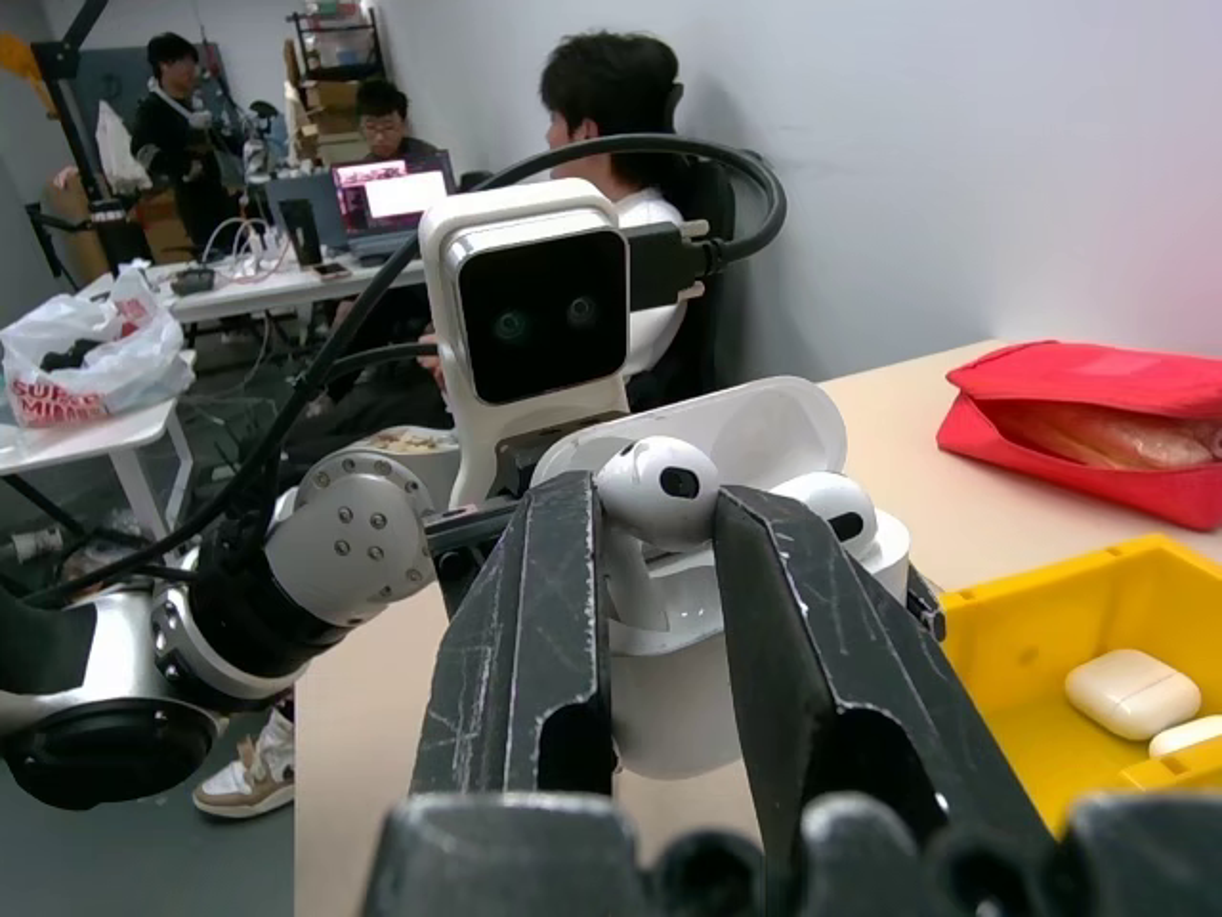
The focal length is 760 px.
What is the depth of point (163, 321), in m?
1.599
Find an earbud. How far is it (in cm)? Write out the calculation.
Position in the image: (829, 495)
Edges: (801, 477), (875, 535)
Size in the image = √((875 − 801)² + (535 − 477)²) = 94 px
Physical size ≈ 1.7 cm
Distance from the camera = focal length × physical size ÷ size in the image = 760 × 1.7 ÷ 94 = 13.7 cm
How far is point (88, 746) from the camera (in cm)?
26.8
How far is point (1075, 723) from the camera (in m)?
0.368
